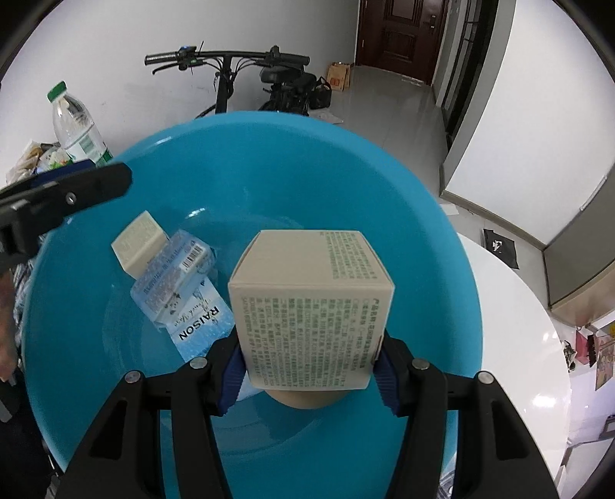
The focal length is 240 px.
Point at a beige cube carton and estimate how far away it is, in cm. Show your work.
Position in the image: (311, 303)
Opposite edges: (232, 312), (390, 308)
Size in the image = √((390 − 232)² + (312 − 308)²) = 158 px
Actual size ≈ 5.7 cm
Distance = focal length × actual size ÷ size in the image = 240 × 5.7 ÷ 158 = 8.7 cm
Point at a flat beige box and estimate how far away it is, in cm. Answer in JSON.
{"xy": [138, 238], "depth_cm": 17.3}
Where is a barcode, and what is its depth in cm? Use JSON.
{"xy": [191, 256], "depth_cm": 17.1}
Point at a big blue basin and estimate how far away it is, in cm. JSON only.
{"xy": [345, 153], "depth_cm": 16.3}
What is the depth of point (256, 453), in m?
0.13
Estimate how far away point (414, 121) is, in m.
1.79
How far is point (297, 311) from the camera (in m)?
0.08
